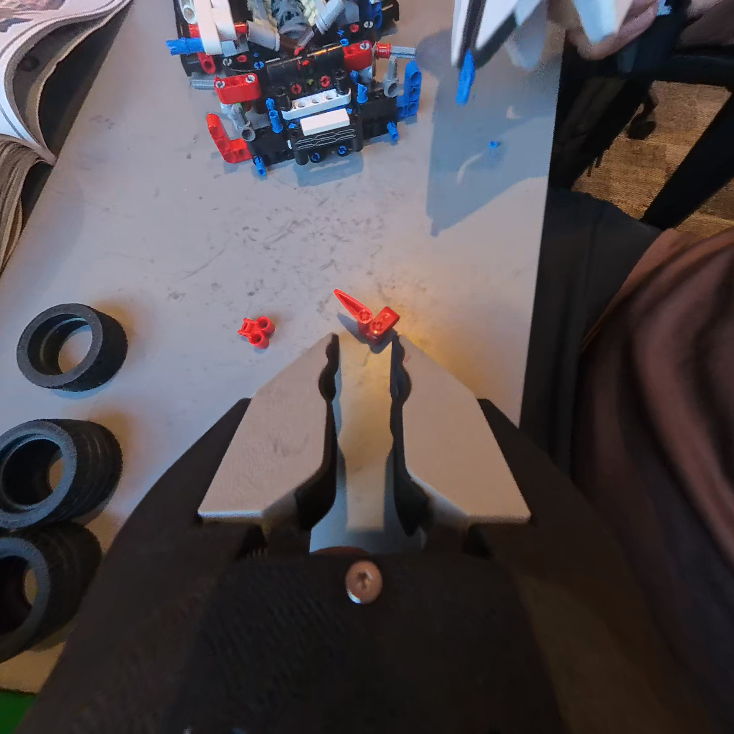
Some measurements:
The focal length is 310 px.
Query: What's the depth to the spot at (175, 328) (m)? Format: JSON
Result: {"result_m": 0.162}
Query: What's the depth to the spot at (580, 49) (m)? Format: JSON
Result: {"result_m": 0.175}
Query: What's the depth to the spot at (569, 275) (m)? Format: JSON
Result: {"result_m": 0.248}
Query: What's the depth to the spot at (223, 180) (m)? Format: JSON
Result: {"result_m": 0.184}
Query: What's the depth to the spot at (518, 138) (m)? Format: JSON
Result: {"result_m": 0.183}
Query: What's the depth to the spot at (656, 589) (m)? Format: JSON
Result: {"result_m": 0.159}
